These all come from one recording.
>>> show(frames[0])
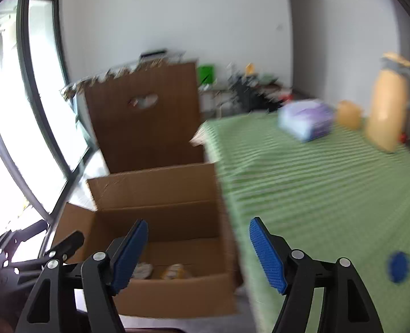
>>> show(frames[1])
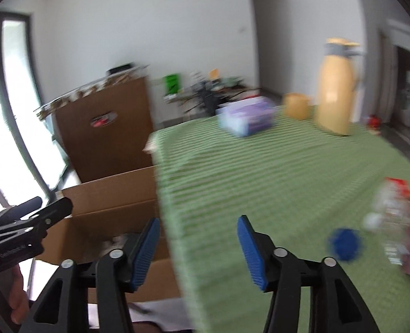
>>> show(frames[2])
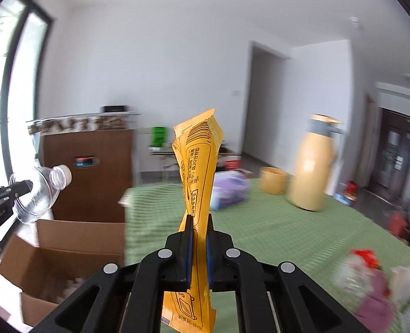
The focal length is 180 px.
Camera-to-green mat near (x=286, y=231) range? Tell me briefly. That's 38.0 cm.
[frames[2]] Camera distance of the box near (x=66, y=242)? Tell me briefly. 30.3 cm or so.
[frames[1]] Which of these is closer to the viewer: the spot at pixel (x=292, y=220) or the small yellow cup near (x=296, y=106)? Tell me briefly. Looks like the spot at pixel (x=292, y=220).
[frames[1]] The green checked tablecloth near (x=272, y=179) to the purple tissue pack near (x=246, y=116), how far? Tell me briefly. Best guess: 18.8 cm.
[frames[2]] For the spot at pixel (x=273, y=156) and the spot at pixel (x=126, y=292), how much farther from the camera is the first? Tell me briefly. The spot at pixel (x=273, y=156) is 352.1 cm farther back.
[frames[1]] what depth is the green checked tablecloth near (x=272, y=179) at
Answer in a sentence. The camera is 29.9 cm from the green checked tablecloth near (x=272, y=179).
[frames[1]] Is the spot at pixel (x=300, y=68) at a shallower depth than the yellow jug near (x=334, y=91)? No
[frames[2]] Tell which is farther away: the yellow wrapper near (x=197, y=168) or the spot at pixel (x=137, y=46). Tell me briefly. The spot at pixel (x=137, y=46) lies farther out.
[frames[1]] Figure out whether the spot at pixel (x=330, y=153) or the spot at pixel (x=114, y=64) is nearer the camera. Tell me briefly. The spot at pixel (x=330, y=153) is in front.
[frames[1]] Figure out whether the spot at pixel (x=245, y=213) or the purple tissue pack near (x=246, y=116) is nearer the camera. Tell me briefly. Looks like the spot at pixel (x=245, y=213).
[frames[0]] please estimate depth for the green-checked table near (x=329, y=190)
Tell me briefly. About 23.6 cm from the camera.
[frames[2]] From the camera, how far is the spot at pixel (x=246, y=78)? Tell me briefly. Depth: 259.8 cm.
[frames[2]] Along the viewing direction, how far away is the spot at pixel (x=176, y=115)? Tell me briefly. Looks like 237.7 cm.
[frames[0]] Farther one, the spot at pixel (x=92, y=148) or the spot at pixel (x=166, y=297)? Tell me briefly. The spot at pixel (x=92, y=148) is more distant.
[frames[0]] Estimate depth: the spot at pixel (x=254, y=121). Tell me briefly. About 45.2 cm.
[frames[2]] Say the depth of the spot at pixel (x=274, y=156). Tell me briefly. I'd estimate 354.4 cm.
